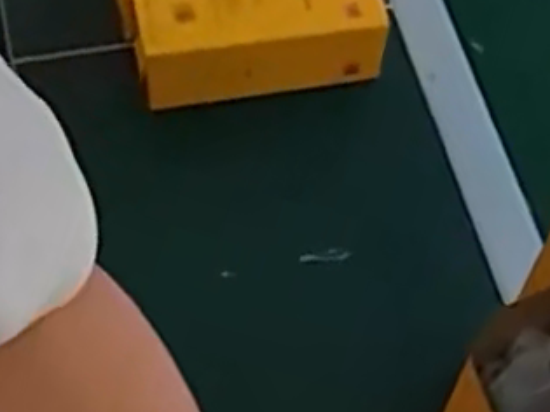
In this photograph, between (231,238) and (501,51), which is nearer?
(231,238)

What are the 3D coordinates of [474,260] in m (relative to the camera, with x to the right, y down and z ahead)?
(0.149, 0.041, 0.783)

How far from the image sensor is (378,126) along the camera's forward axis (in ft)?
2.654

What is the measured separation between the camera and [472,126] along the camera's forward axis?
33.23 inches

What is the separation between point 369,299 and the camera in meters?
0.826

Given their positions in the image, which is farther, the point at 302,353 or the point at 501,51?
the point at 501,51

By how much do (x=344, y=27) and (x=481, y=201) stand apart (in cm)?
19.4

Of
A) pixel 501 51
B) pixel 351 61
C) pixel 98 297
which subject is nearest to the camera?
pixel 98 297

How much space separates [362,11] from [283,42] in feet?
0.214

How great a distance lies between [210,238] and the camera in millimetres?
842

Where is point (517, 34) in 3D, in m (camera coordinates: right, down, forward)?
(0.280, -0.197, 1.234)

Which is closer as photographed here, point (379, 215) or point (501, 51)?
point (379, 215)

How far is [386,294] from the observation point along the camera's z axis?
32.08 inches

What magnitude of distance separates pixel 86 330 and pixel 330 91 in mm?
479

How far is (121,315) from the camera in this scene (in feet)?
1.221

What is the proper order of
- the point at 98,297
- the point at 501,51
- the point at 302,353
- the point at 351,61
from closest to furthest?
1. the point at 98,297
2. the point at 351,61
3. the point at 302,353
4. the point at 501,51

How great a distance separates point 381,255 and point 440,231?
0.049m

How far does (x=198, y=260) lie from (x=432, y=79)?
237 millimetres

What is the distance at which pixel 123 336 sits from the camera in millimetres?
363

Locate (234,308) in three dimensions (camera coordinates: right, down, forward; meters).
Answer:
(-0.034, 0.086, 0.883)

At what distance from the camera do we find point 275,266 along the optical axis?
83.5cm

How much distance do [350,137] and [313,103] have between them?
38 mm

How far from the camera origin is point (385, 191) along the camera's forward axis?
0.806m
